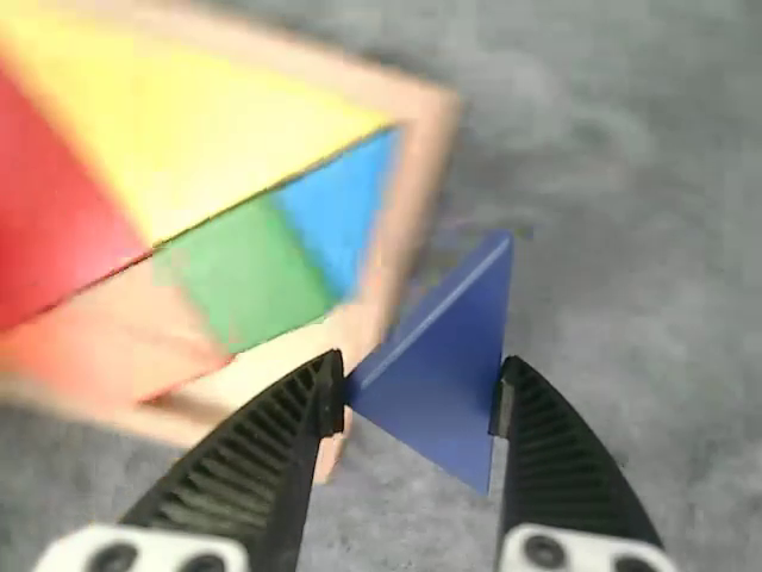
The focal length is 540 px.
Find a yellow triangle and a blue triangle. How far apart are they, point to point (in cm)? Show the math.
Yellow triangle: at (188, 130), depth ≈ 13.3 cm
Blue triangle: at (424, 386), depth ≈ 11.9 cm
Gap in the image plane ≈ 8.2 cm
Depth gap = 13.3 - 11.9 = 1.4 cm
Total distance = sqrt(gap in the image plane^2 + depth gap^2) = sqrt(8.2^2 + 1.4^2) = 8.3 cm
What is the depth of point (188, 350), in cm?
15.5
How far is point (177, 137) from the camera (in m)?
0.134
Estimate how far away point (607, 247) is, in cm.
15.0
